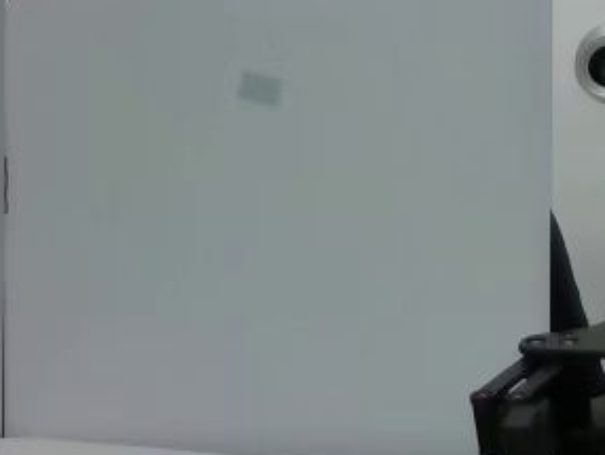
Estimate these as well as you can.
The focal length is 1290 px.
How far away does the spot at pixel x=106, y=301 sit from the point where this was shot in centimeters? No need to be exact. Answer in a sentence. That's 98 centimetres.
Looking at this photo, what's the depth of the spot at pixel x=500, y=64 in centimeters? No need to be exact. Tell me briefly. Depth: 89 centimetres.
Next: the spot at pixel x=9, y=30 or the spot at pixel x=572, y=151, which is closer to the camera? Answer in a sentence. The spot at pixel x=9, y=30 sits closer.
From where this photo was taken, how far away is the spot at pixel x=225, y=104 in centimeters? No need to be exact. Tell me briefly. 94 centimetres from the camera.
Depth to the spot at pixel x=100, y=354, please. Answer in centimeters. No need to be exact. Tell me briefly. Roughly 98 centimetres.
the spot at pixel x=182, y=34 further than 40 centimetres from cam
(Y/N) Y
Tell me the distance between the spot at pixel x=106, y=301 and the spot at pixel x=225, y=104. Answer in centimeters. No need to be exact. Tell me briefly. approx 18 centimetres
